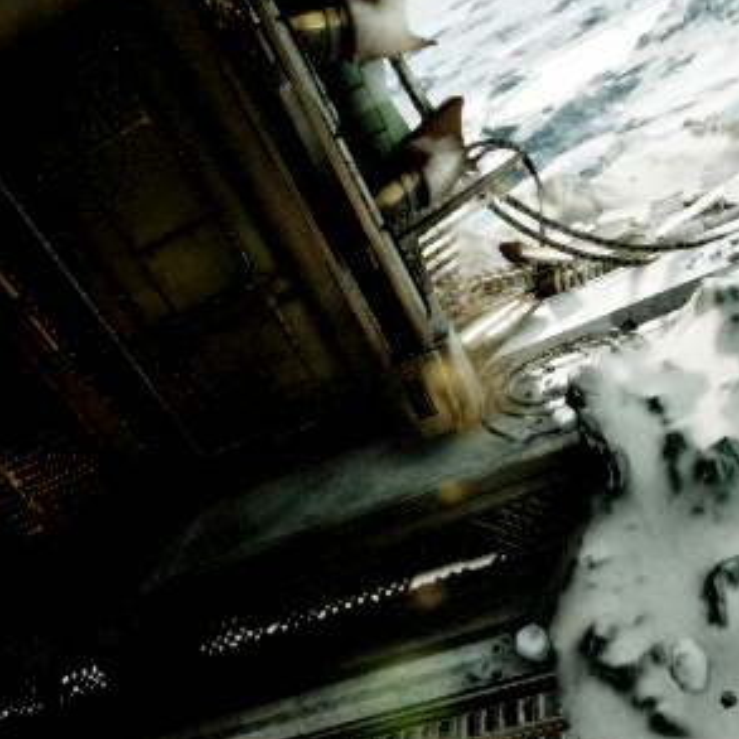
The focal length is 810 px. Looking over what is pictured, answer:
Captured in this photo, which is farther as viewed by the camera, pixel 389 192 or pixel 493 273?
pixel 493 273

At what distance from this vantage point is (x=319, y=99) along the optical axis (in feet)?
13.1

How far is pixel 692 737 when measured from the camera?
7.76 feet

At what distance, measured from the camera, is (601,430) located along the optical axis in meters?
3.41

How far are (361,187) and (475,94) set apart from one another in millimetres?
21150

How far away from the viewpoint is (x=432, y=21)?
247 feet

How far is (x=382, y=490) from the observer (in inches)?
159

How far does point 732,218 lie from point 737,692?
334cm

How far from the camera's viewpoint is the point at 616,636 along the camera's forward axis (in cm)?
276

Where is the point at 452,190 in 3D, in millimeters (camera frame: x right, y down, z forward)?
(484, -937, 4747)

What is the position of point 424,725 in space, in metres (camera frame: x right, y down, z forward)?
(0.22, 1.45, 3.05)

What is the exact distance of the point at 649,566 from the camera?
2.94 meters

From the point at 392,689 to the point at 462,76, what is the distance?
24.7 metres

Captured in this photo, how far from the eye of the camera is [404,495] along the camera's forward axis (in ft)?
12.8

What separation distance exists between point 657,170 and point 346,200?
439 centimetres

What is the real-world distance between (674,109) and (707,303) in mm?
9603

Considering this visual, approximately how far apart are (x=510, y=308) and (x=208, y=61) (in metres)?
2.03

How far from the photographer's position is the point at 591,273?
514cm

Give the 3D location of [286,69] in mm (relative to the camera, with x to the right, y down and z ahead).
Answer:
(-332, -1226, 3846)
